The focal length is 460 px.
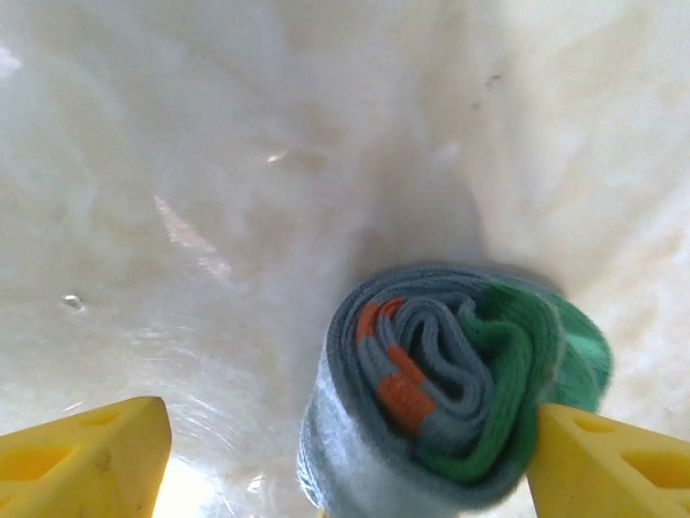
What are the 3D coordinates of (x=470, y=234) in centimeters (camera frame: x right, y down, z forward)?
(3.4, -0.7, 12.4)

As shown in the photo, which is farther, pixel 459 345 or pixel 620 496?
pixel 459 345

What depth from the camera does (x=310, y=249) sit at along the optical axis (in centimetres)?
11.3

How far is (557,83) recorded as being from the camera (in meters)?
0.102

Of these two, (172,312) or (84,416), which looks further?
(172,312)

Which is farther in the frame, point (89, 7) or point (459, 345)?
point (459, 345)

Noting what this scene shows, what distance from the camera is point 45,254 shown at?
9.5 centimetres

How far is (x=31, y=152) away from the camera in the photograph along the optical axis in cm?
8.2

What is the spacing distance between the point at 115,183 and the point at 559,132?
0.332ft

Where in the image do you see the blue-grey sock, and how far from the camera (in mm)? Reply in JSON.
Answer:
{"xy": [431, 382], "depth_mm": 100}

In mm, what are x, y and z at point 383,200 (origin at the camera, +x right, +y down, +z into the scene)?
(9, -14, 109)

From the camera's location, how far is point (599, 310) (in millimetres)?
164

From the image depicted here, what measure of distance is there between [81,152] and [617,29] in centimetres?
11.3

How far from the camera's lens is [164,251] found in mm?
102

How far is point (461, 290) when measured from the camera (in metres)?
0.121

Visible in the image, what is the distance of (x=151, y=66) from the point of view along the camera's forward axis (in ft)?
0.258

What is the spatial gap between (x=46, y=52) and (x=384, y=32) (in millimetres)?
58

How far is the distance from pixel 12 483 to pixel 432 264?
10.0cm
